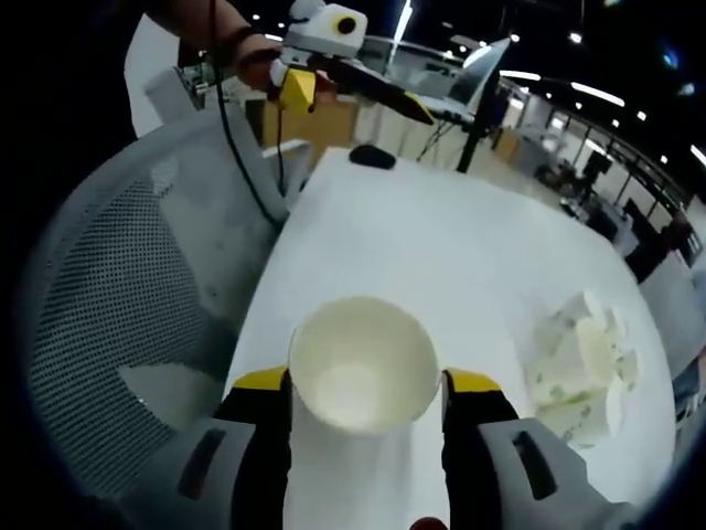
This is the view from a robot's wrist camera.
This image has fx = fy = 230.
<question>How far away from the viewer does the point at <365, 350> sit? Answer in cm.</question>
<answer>10.6 cm</answer>
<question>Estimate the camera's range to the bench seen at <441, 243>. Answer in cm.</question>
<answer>31.5 cm</answer>
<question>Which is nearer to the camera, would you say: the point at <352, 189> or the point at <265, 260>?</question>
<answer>The point at <265, 260></answer>
